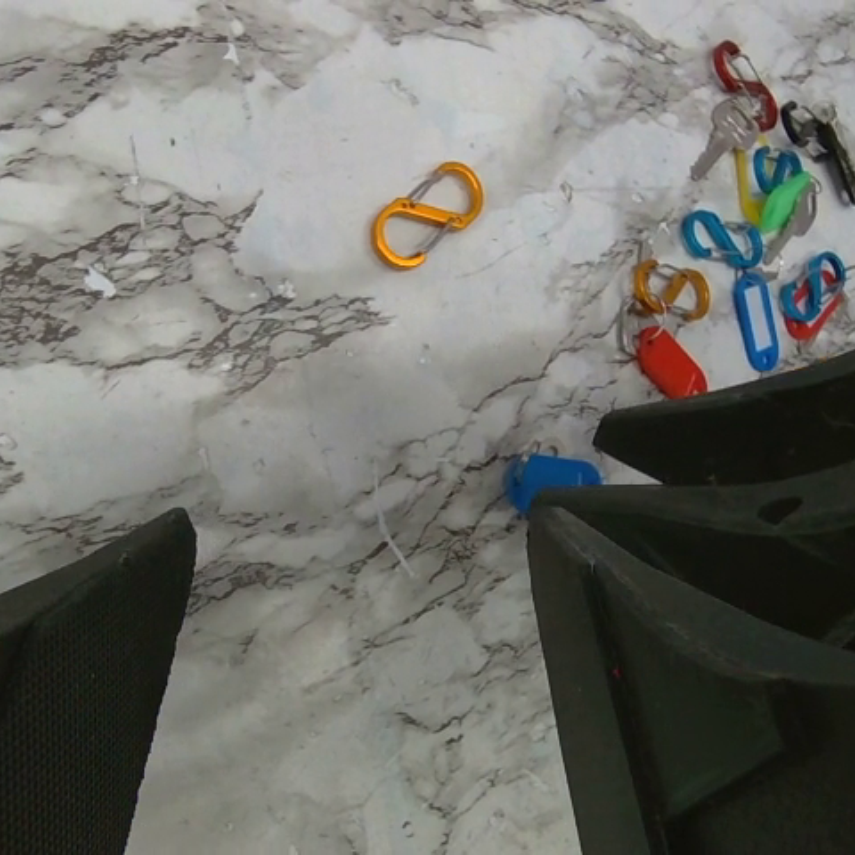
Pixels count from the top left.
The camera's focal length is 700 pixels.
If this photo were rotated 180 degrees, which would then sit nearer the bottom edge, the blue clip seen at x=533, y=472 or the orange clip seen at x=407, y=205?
the orange clip
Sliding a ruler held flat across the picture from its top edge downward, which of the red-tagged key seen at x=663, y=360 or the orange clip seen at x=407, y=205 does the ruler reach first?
the orange clip
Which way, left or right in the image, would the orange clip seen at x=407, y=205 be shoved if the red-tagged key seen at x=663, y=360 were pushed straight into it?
left
